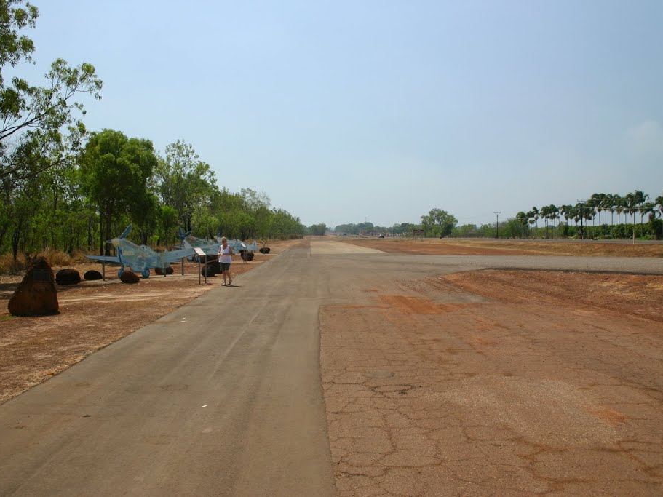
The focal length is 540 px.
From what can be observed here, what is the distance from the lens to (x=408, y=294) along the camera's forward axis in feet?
57.6

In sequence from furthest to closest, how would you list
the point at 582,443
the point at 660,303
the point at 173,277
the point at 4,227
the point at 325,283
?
the point at 4,227
the point at 173,277
the point at 325,283
the point at 660,303
the point at 582,443

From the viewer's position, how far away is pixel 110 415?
5.46m

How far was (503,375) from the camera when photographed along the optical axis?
7.10 metres

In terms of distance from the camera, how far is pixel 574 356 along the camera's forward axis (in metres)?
8.28

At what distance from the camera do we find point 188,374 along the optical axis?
7.16 meters

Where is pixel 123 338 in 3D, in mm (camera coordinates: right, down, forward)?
(-3740, 1622, 9672)

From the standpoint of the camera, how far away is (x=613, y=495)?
12.4 feet

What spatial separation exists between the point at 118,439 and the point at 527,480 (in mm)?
3430

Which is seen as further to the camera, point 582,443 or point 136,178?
point 136,178

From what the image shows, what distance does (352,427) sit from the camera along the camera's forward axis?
16.9 feet

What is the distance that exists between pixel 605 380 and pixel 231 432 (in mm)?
4740

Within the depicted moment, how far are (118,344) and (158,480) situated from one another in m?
5.65

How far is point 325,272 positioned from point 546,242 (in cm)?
5619

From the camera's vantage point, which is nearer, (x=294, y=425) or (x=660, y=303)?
(x=294, y=425)

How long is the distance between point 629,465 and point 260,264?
34972mm

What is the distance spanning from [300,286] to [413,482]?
1658 cm

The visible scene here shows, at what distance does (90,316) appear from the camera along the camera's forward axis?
1257 cm

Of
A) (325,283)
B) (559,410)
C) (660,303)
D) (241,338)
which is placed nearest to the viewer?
(559,410)

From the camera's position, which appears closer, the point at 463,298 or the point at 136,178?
the point at 463,298

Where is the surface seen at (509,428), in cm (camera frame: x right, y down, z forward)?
(166, 168, 510)

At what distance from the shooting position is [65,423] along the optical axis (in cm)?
518

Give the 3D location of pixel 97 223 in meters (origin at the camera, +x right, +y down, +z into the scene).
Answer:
(-20.77, -2.25, 47.65)
